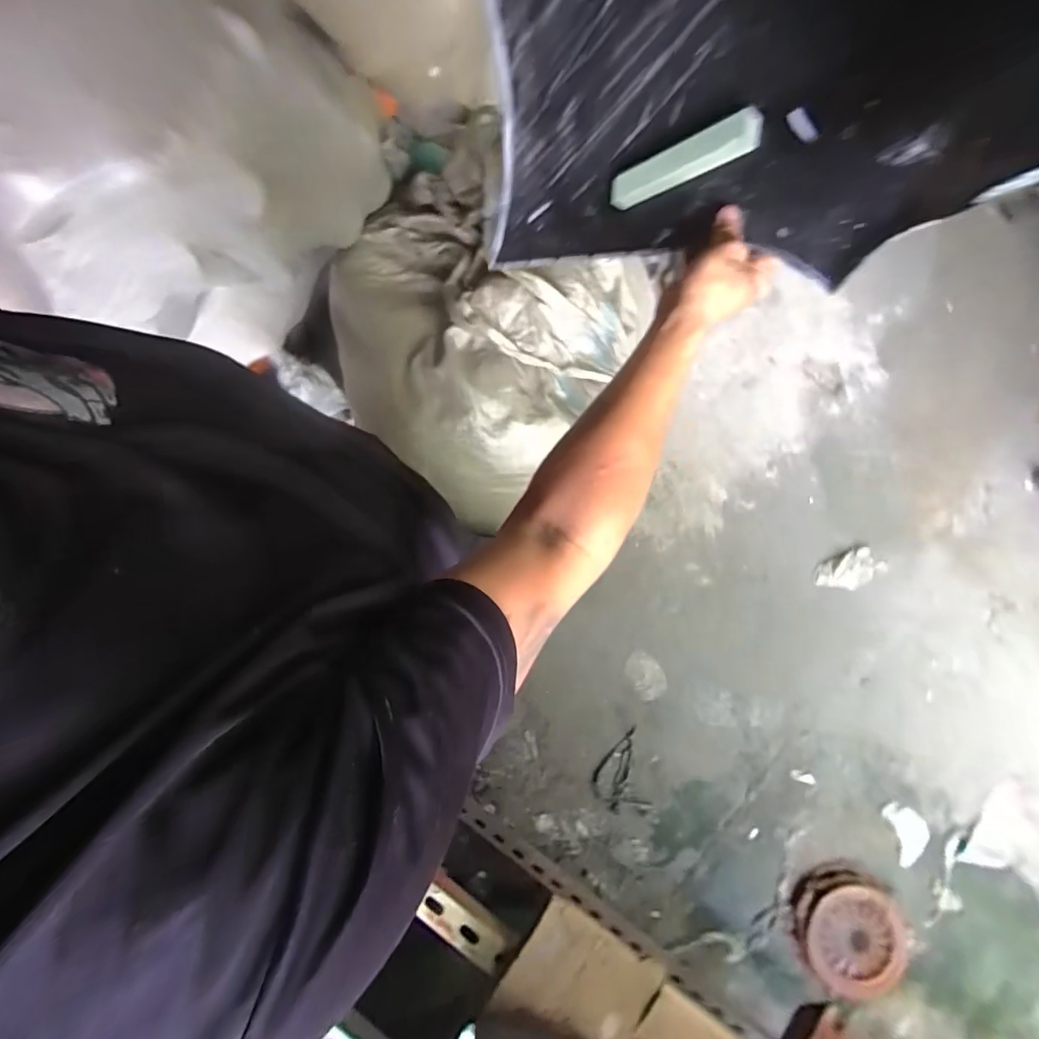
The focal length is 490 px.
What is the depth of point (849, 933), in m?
1.221
